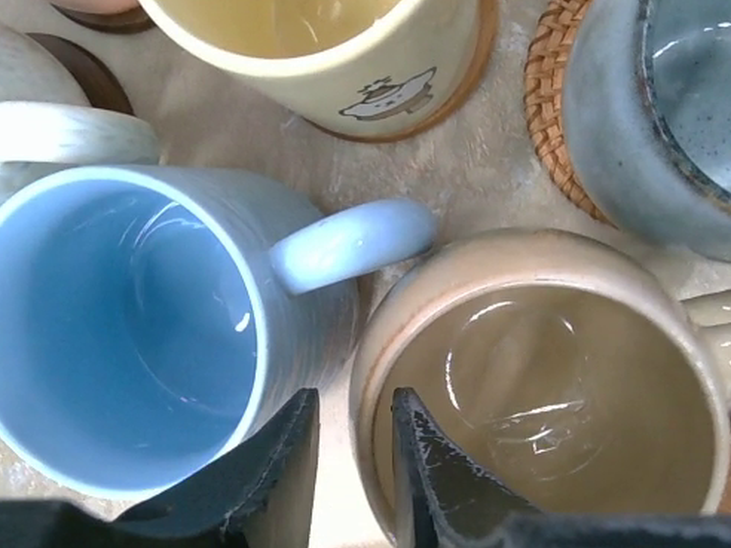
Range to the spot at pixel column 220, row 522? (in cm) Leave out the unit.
6.7
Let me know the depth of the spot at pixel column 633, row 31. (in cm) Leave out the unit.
12.3
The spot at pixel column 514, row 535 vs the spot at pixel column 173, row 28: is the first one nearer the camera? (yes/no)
yes
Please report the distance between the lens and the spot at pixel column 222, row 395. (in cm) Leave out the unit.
23.2
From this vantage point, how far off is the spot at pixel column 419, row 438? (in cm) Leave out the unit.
10.4
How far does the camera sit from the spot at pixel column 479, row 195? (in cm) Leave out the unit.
22.1
